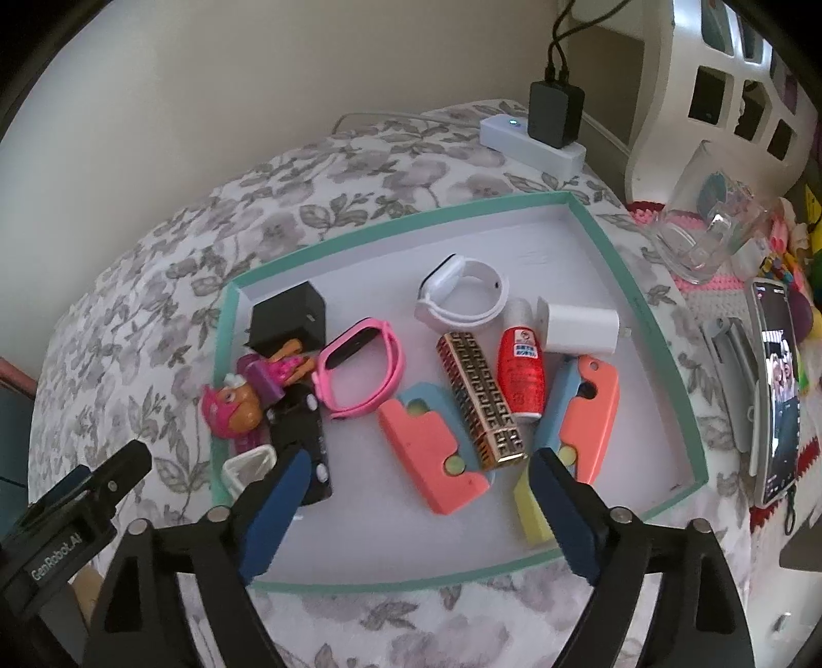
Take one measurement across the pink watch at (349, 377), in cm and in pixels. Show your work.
Physical span ≈ 6.0 cm
Edges: (319, 399), (399, 342)
Apparent span = √((399 - 319)² + (399 - 342)²) = 98 px
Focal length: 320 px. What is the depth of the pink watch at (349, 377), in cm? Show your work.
Distance = focal length · physical span / apparent span = 320 · 6.0 / 98 = 19.6 cm
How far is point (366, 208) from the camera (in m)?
0.273
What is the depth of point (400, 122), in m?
0.346
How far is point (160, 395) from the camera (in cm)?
23.7
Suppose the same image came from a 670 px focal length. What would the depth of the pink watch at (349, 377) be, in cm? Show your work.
Distance = focal length · physical span / apparent span = 670 · 6.0 / 98 = 41.0 cm
